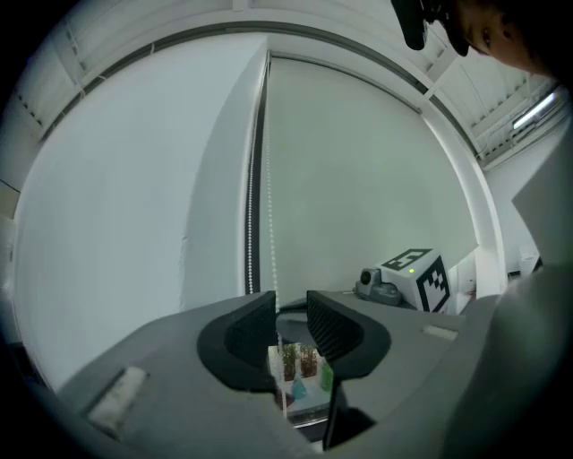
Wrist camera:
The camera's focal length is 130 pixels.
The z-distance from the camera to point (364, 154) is 344 mm.
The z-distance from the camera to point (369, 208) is 293 mm.
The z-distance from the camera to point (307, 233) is 261 mm.
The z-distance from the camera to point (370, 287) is 140 mm.
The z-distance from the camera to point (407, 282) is 95 mm.
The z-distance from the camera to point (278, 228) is 259 mm.
